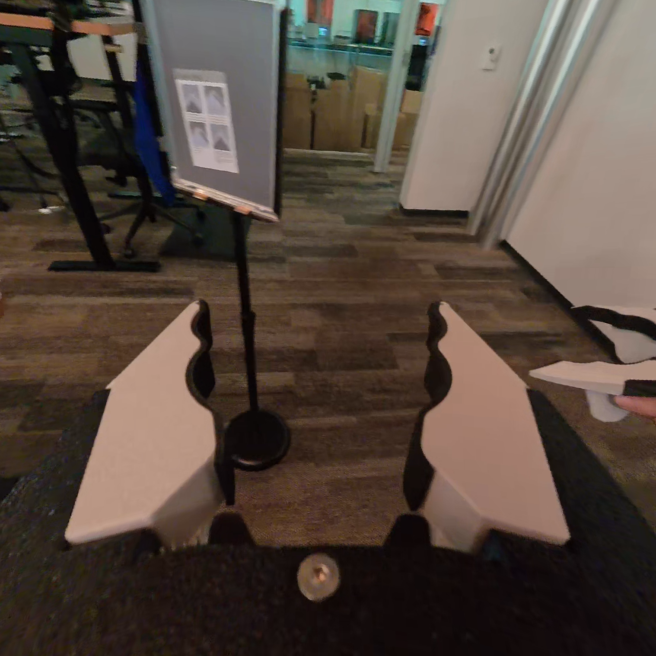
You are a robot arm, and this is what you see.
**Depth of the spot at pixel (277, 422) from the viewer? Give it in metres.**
1.312m

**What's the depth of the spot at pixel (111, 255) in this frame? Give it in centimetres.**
209.5cm

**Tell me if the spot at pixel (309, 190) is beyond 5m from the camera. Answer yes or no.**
No

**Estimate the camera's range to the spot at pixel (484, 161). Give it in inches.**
108.0in

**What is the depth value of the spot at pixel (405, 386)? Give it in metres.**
1.558m

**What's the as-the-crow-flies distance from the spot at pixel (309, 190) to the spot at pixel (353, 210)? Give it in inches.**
20.4in

